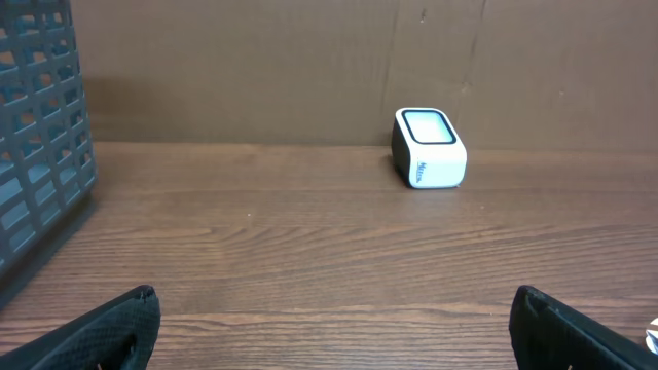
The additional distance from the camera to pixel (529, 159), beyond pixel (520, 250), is 23.5 centimetres.
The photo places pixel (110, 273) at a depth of 32.1 centimetres.
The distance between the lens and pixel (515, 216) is 45.3 centimetres.
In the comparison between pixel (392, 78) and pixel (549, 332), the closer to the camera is pixel (549, 332).
